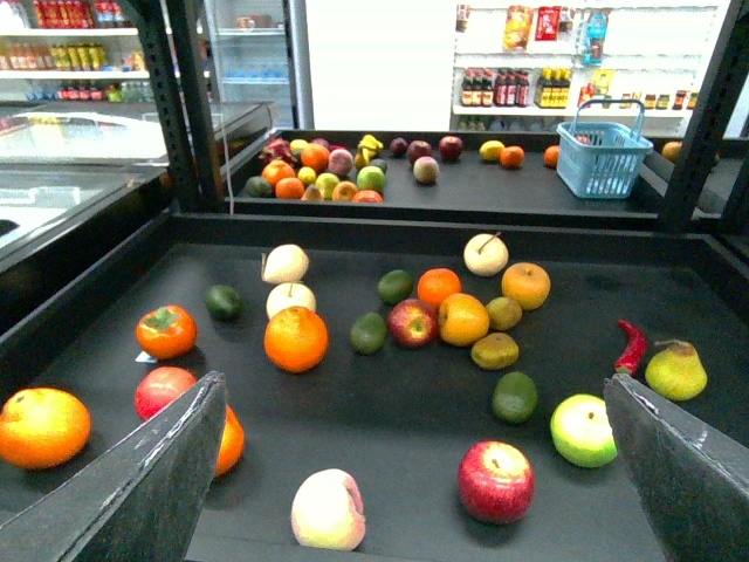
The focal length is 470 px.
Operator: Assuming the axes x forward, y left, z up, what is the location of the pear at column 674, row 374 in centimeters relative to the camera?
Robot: (67.1, -43.6, -12.7)
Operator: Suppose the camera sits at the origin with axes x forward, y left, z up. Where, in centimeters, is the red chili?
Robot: (73.4, -40.2, -12.0)
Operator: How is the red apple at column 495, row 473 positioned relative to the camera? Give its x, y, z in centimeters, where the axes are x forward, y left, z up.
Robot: (49.5, -12.9, -20.0)
